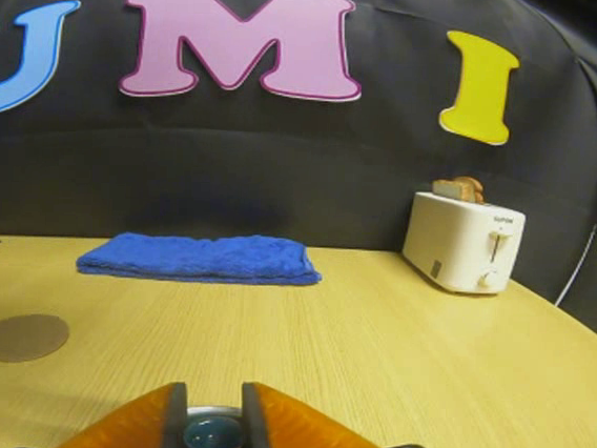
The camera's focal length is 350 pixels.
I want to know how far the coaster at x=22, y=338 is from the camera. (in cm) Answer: Approx. 23.7 cm
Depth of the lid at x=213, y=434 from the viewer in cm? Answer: Approx. 9.5 cm
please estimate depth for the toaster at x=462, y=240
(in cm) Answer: Approx. 48.0 cm
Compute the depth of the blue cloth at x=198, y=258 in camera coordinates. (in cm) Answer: Approx. 51.6 cm
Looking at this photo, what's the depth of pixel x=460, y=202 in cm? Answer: Approx. 50.8 cm
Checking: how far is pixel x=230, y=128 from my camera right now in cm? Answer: Approx. 56.1 cm
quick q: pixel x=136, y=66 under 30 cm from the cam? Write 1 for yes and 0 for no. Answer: 0
